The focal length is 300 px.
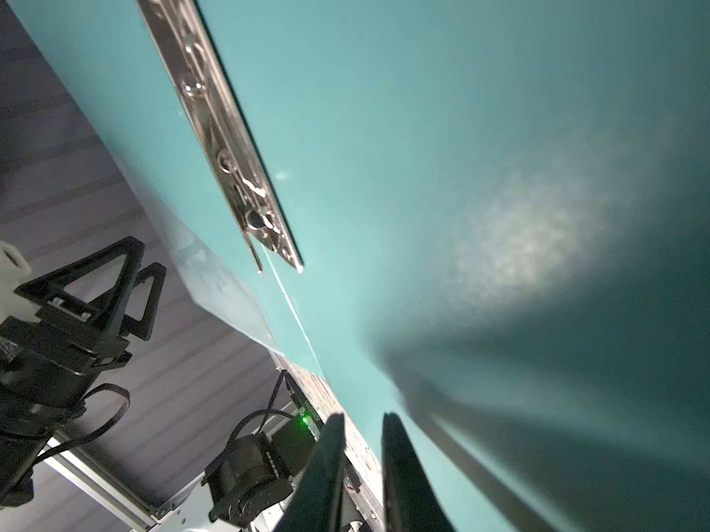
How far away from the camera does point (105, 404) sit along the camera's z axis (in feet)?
1.899

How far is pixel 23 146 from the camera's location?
43.1cm

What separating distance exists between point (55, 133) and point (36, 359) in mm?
372

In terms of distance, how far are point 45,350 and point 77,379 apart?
0.039 metres

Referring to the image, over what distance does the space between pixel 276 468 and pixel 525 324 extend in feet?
1.499

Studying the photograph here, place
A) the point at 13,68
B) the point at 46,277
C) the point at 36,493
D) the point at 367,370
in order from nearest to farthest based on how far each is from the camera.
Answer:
the point at 367,370 < the point at 46,277 < the point at 13,68 < the point at 36,493

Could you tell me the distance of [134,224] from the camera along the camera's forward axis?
0.526 m

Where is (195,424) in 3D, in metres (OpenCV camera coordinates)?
(-0.356, 0.330, 0.685)

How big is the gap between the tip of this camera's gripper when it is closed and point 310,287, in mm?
55

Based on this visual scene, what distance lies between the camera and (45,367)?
24.4 centimetres

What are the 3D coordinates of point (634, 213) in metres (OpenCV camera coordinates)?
(0.026, -0.005, 0.026)

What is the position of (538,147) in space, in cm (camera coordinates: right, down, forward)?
(1.9, -1.2, 3.0)

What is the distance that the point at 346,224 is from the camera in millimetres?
66

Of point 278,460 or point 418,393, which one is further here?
point 278,460

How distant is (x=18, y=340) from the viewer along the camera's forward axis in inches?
8.89

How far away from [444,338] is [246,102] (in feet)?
0.242

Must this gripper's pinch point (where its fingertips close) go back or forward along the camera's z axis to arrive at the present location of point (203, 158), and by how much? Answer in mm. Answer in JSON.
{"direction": "forward", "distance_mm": 27}

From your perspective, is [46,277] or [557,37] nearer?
[557,37]

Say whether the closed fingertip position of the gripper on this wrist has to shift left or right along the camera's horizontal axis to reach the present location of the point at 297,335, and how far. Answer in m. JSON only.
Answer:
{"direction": "left", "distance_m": 0.041}

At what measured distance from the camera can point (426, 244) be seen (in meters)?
0.048

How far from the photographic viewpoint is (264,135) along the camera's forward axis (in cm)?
8.1

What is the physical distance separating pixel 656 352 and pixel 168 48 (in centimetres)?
12.2

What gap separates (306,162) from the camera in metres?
0.067

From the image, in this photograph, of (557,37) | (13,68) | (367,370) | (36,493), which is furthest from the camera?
(36,493)

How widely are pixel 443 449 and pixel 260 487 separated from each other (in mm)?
385

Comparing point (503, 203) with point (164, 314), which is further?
point (164, 314)

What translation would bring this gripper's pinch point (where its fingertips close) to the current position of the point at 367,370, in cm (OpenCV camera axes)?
(0.3, -1.1, 2.1)
